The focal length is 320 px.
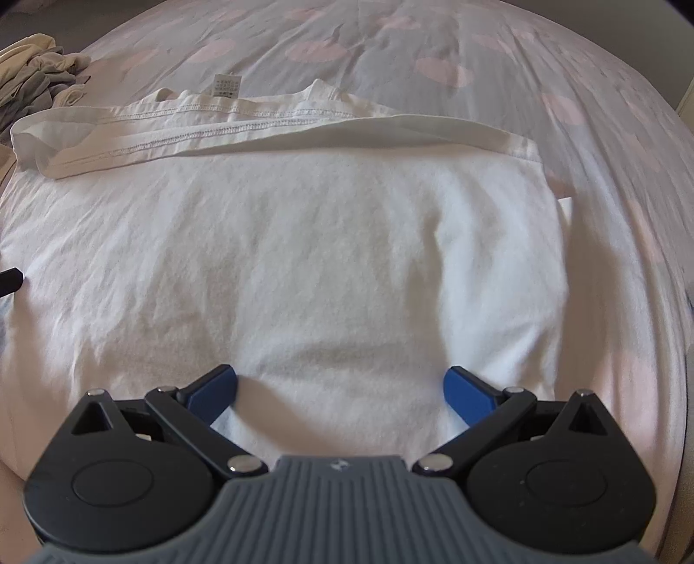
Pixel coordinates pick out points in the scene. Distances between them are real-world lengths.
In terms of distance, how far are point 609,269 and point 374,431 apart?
19.9 centimetres

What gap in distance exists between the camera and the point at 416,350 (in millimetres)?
153

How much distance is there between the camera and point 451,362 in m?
0.150

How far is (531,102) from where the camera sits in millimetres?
268

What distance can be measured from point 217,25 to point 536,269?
0.564 metres

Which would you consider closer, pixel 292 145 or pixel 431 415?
pixel 431 415

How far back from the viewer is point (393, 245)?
179 millimetres

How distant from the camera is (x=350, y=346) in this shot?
0.154 metres

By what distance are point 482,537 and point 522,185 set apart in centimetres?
23.4

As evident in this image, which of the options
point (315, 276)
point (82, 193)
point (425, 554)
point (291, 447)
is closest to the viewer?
point (425, 554)

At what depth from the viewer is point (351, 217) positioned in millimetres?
187

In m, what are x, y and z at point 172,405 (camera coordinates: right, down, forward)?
(-0.046, 0.031, 0.076)

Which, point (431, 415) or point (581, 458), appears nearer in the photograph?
point (581, 458)

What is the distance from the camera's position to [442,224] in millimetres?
186

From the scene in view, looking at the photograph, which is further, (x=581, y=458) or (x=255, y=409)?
(x=255, y=409)

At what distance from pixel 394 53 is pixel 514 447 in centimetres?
39.4

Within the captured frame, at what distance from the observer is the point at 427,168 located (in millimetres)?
208

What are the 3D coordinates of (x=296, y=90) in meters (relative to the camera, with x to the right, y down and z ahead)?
(-0.042, -0.187, 0.256)

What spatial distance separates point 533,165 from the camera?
8.40 inches

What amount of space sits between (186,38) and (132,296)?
45.9 cm

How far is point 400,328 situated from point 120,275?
17.0 centimetres

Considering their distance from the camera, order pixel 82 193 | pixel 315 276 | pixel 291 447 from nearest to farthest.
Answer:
pixel 291 447
pixel 315 276
pixel 82 193

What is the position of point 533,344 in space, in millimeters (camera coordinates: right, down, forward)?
(104, 28, 153)
